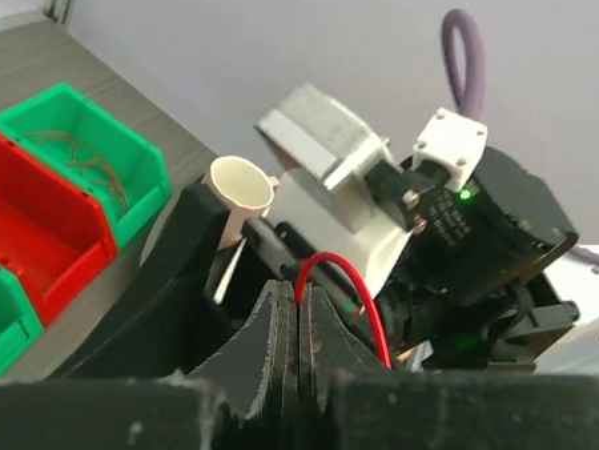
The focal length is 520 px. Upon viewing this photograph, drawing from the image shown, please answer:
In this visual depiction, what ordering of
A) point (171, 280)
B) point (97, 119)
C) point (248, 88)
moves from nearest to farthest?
point (171, 280) < point (97, 119) < point (248, 88)

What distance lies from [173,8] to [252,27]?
130 mm

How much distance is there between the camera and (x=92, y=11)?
2.733 ft

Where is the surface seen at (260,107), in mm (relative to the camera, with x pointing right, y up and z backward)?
(-60, 180, -803)

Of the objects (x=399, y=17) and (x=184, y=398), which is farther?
(x=399, y=17)

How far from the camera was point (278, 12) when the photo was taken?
2.370 ft

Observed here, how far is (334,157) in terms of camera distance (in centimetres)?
16.2

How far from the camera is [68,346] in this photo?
50.9cm

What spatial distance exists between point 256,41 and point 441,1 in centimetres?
26.4

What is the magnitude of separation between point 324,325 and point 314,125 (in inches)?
3.29

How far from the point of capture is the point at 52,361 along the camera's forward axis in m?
0.493

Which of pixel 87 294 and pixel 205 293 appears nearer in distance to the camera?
pixel 205 293

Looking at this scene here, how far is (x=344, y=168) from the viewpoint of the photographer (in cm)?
16.0

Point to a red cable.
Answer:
(358, 278)

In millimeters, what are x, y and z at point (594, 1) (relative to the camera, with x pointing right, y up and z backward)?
(332, 251, -579)

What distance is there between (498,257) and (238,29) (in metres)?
0.634

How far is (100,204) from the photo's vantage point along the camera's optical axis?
0.540 metres

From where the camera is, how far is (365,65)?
0.713m
